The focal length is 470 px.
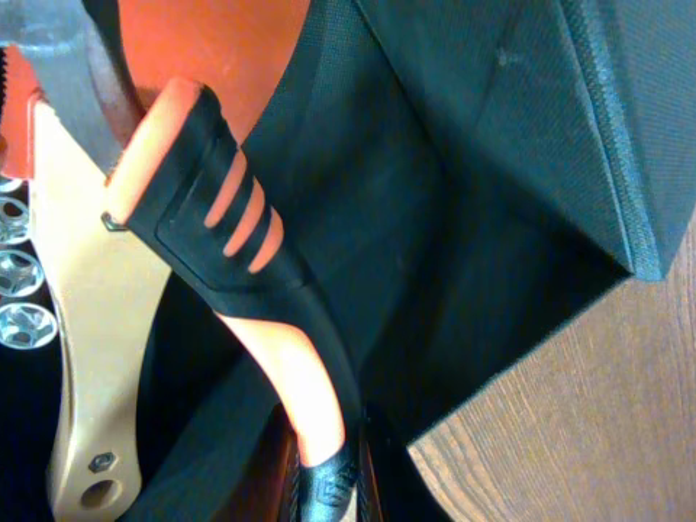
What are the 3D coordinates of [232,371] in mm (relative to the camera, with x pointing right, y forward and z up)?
(-42, 168, -40)

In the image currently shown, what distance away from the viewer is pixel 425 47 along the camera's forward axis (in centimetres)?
12.1

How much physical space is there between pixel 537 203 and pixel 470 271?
0.031 m

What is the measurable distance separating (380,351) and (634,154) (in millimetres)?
87

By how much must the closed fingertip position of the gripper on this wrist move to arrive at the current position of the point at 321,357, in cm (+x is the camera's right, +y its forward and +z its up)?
(0.0, -1.9, 1.8)

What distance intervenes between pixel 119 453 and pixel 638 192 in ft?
0.490

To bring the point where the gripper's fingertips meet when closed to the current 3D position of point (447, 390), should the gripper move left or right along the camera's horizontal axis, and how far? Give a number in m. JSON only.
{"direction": "right", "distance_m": 0.031}

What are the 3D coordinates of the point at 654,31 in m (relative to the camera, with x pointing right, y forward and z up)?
(0.055, 0.085, 0.041)

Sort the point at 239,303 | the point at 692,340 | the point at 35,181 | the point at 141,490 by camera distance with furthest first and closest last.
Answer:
the point at 692,340
the point at 141,490
the point at 35,181
the point at 239,303

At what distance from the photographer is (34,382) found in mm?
133

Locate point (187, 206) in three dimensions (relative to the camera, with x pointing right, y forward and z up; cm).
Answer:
(-2.1, 6.0, 0.7)

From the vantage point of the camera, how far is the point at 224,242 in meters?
0.064

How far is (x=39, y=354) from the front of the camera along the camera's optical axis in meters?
0.130

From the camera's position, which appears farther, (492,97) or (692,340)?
(692,340)

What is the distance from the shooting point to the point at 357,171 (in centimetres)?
16.2

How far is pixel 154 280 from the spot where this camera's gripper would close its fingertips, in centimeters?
6.2

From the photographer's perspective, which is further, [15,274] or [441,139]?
[441,139]

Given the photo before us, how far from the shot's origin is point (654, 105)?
3.60 inches

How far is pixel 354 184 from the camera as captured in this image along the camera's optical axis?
16.4 cm

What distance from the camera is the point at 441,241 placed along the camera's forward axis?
164mm

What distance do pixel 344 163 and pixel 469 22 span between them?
68 millimetres

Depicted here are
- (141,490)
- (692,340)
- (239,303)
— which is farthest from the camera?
(692,340)

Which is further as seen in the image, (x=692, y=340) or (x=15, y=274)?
(x=692, y=340)

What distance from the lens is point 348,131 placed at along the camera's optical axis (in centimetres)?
15.4

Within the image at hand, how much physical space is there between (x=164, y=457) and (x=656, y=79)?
16.4 cm

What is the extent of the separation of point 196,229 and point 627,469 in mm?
413

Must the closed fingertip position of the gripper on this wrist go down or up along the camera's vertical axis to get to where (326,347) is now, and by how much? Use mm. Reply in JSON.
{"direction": "up", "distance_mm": 20}
